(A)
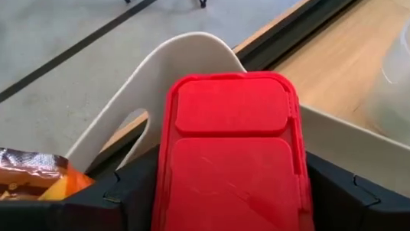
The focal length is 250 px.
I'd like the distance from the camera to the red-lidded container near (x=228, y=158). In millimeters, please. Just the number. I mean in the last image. 76
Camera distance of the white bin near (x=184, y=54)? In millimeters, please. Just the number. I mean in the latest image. 108
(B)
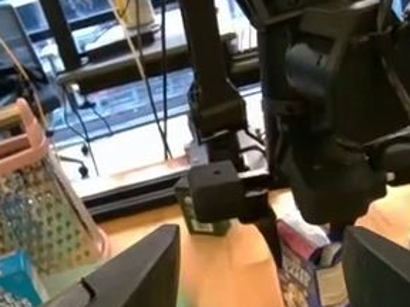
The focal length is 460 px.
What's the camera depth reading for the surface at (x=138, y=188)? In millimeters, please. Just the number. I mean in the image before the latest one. 68
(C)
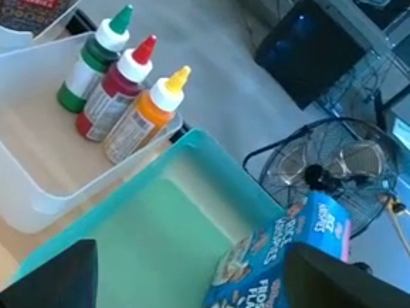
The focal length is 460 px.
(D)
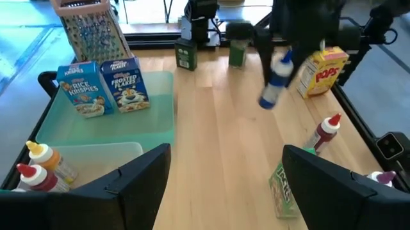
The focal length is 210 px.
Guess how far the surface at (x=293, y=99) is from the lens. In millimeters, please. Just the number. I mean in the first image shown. 84
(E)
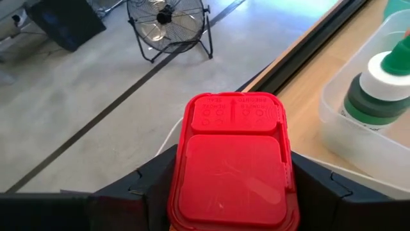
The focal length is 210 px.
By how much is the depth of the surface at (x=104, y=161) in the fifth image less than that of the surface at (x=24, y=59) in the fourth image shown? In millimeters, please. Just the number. 724
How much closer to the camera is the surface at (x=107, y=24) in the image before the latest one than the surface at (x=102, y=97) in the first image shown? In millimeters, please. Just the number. 741
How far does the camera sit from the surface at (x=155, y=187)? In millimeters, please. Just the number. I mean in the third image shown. 458
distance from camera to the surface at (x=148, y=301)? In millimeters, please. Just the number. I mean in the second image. 77
